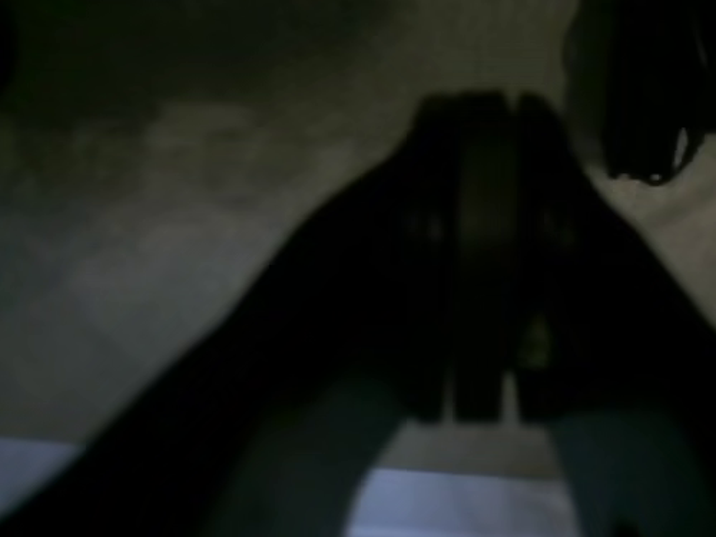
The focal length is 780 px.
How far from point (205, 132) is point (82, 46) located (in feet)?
0.41

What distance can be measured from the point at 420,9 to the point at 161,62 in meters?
0.23

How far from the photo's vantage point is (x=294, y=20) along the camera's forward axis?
64.1cm

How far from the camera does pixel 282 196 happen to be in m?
0.76

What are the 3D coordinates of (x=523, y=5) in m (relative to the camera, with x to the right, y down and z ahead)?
(0.133, -0.212, 0.598)

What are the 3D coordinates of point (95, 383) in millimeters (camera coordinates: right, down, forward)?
(-302, 131, 983)

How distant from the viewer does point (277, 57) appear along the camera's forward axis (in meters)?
0.67

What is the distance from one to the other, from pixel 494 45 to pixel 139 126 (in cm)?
33.3

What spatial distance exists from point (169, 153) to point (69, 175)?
10.6 cm

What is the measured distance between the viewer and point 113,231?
0.82 metres

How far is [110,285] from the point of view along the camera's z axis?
87.1 cm

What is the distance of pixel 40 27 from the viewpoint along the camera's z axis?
0.68 m

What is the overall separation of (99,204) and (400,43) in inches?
13.81

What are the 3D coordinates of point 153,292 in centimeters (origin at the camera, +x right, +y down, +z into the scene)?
(-21.2, 2.3, 87.1)

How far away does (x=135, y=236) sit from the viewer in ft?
2.70

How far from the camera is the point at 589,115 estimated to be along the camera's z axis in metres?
0.65

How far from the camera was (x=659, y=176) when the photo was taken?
0.64 meters

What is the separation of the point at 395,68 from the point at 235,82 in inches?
5.61
